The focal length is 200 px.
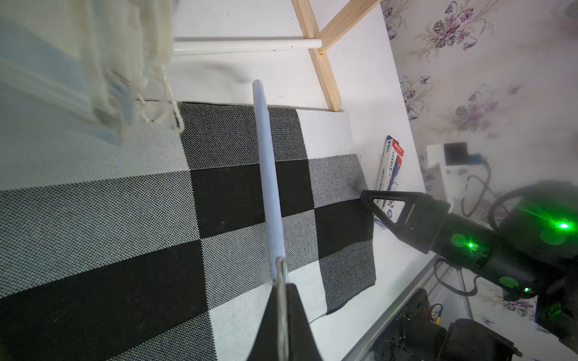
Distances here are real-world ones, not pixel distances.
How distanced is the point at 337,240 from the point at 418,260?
0.965 ft

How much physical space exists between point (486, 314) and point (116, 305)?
0.870m

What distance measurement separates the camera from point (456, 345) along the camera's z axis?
1.067 ft

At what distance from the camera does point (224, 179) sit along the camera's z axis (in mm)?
245

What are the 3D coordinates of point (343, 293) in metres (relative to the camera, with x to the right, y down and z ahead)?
(0.095, 0.179, 0.333)

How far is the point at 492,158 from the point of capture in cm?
50.0

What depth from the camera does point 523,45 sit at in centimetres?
42.5

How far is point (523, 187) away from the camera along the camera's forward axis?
18.48 inches

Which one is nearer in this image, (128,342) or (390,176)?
(128,342)

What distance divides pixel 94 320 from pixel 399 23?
836mm

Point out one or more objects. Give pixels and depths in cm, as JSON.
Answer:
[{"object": "pen pack", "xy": [390, 168], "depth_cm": 43.6}]

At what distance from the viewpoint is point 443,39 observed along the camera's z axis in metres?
0.518

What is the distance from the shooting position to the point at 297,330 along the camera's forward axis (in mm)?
66

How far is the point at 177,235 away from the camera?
0.212 m

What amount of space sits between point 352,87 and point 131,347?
0.485m

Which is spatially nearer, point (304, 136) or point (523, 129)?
point (304, 136)

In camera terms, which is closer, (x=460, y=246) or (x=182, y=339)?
(x=182, y=339)

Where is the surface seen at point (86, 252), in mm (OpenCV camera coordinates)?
(-172, 60, 174)
